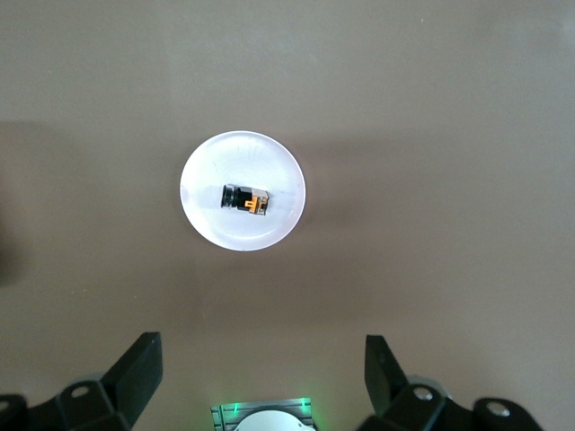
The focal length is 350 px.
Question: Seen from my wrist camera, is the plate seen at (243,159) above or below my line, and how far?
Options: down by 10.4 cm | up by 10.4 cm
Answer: up by 10.4 cm

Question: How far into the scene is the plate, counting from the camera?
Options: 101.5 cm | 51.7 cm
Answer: 51.7 cm

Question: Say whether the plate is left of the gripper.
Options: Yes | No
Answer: Yes

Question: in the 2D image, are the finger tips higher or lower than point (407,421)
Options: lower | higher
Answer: higher

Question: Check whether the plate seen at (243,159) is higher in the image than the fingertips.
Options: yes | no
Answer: yes

